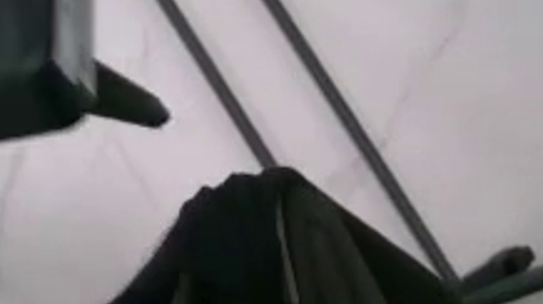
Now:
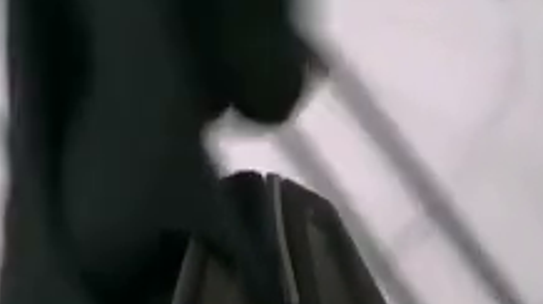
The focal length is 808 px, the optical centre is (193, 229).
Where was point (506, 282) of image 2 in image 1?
[432, 236]
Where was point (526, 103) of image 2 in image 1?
[470, 38]
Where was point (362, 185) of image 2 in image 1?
[287, 128]
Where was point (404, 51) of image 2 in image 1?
out of view
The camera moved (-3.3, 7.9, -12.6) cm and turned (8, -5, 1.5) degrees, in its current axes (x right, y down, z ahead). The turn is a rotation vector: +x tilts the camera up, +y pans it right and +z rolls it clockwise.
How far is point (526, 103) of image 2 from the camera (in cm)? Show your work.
In image 1: (470, 38)
Lens distortion: small
Corrected for the turn = (470, 38) rotated by (-8, 5, -1.5) degrees = (540, 142)
Parallax in y = 142 − 103 = 39 px
Pixels from centre = 142 − 229 = -87 px
Depth = (focal length × move down − pixels from centre × move ahead) / parallax = (808 × 7.9 − (-87) × (-12.6)) / 39 = (6383.2 − 1096.2) / 39 = 5287 / 39 = 135.6 cm
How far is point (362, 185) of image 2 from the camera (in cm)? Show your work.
In image 1: (287, 128)
Lens distortion: small
Corrected for the turn = (287, 128) rotated by (-8, 5, -1.5) degrees = (357, 237)
Parallax in y = 237 − 185 = 52 px
Pixels from centre = 237 − 229 = 8 px
Depth = (focal length × move down − pixels from centre × move ahead) / parallax = (808 × 7.9 − 8 × (-12.6)) / 52 = (6383.2 − (-100.8)) / 52 = 6484 / 52 = 124.7 cm
